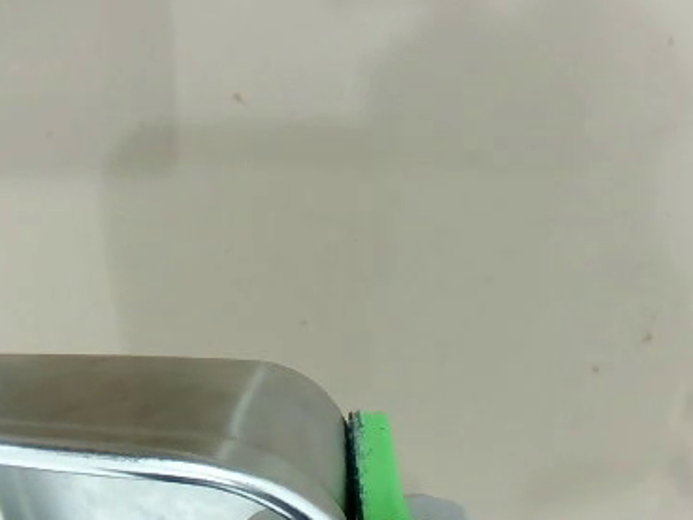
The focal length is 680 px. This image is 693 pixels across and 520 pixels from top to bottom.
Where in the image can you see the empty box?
(93, 417)

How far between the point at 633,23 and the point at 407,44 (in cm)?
8.5

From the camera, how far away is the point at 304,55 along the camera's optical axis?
252 millimetres

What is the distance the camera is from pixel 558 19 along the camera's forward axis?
0.23 meters

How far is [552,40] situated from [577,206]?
0.06 m

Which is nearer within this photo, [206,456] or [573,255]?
[206,456]

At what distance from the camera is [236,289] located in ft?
0.94

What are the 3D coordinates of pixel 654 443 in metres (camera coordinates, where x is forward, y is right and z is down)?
(0.282, 0.140, 0.082)

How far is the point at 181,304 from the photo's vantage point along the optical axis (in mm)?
292

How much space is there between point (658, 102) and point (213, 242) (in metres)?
0.18

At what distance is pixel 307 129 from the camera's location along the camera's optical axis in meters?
0.26

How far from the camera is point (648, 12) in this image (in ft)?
0.75

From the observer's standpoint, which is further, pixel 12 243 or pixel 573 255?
pixel 12 243

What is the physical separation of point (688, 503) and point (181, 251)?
26.4 centimetres

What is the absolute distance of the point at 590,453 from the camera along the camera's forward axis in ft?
0.94

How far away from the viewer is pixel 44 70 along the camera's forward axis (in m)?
0.27

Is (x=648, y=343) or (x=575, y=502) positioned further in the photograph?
(x=575, y=502)

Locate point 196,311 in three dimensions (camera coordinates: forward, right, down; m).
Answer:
(0.292, -0.065, 0.022)
